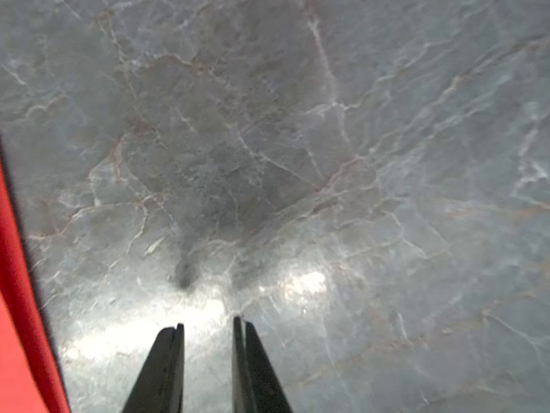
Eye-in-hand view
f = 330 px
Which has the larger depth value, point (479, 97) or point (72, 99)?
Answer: point (479, 97)
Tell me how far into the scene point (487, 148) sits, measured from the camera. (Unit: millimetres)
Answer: about 109 mm
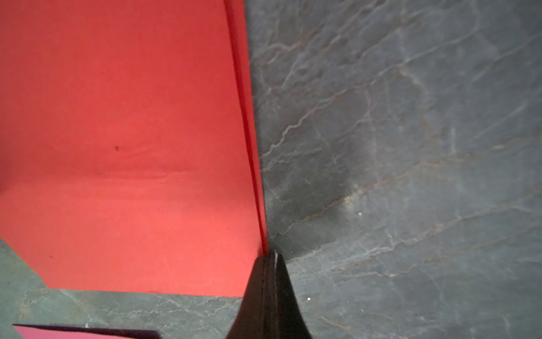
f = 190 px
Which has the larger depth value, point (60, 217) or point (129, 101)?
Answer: point (60, 217)
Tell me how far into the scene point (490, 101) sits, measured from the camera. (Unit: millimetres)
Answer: about 63 mm
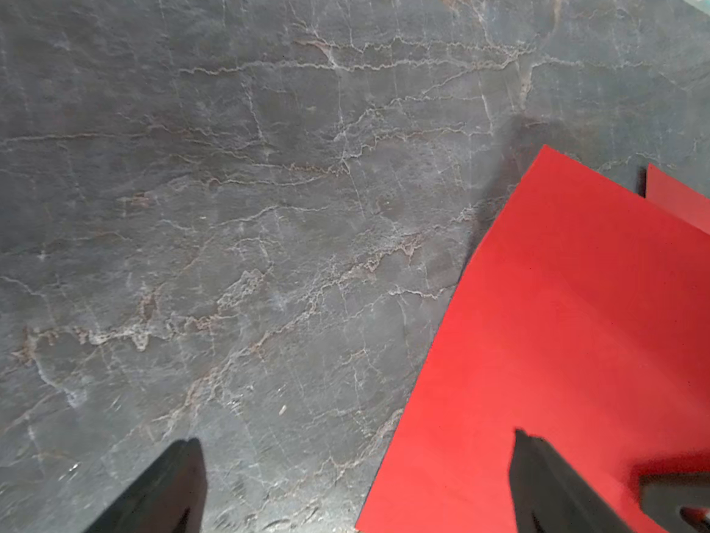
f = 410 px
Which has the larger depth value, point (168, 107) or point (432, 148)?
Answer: point (432, 148)
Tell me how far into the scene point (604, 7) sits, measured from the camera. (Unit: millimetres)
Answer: about 299 mm
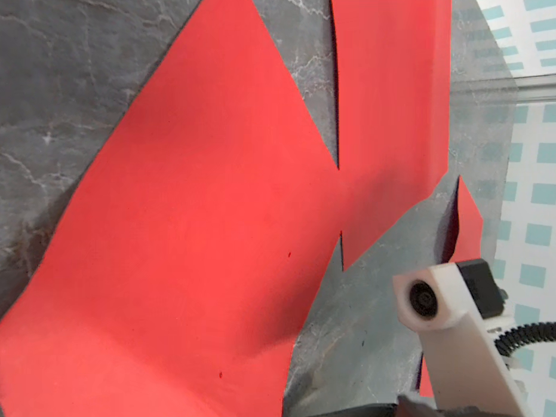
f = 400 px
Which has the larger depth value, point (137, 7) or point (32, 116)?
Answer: point (137, 7)
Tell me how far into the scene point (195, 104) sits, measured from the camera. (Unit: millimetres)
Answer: about 144 mm
